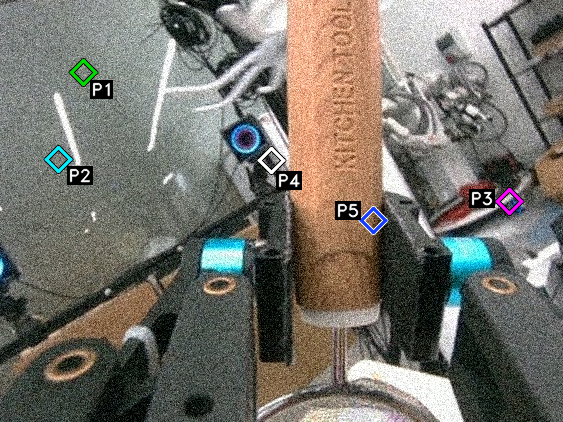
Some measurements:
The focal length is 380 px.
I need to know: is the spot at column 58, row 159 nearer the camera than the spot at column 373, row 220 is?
nope
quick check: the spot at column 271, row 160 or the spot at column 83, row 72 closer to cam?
the spot at column 271, row 160
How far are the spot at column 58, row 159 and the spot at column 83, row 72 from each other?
2.2 feet
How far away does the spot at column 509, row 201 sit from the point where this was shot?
8.5 feet
